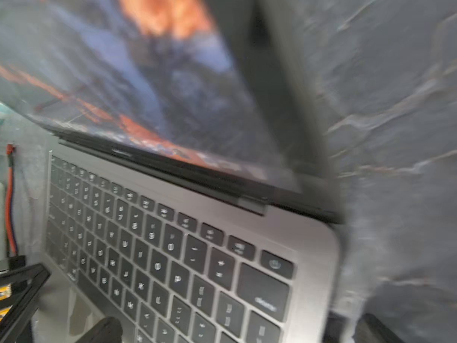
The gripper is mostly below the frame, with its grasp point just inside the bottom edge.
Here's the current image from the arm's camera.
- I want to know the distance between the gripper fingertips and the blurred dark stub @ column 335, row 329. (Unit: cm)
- 3.8 cm
